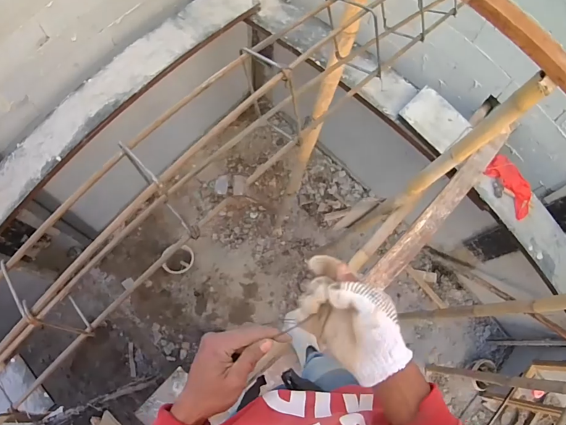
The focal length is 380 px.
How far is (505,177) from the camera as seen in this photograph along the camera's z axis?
1756mm

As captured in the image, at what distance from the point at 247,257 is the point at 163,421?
10.609 feet

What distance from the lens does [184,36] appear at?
1.88 m

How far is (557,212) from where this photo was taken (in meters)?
1.94

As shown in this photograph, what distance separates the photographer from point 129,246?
10.901 feet

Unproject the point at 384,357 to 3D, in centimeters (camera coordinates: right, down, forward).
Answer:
(11.3, 15.4, 38.0)

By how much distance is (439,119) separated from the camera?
1846 millimetres

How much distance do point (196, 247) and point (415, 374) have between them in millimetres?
3331

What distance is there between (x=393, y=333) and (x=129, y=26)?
227.2 cm

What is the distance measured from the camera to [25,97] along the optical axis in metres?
1.71

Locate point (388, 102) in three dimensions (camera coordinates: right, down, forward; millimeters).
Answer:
(557, -572, 1867)

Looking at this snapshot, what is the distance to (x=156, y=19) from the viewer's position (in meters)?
2.03

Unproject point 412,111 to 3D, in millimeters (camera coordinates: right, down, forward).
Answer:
(675, -528, 1837)

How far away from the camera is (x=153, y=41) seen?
1.82 meters

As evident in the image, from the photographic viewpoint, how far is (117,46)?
80.97 inches

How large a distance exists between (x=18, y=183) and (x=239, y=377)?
5.744 ft
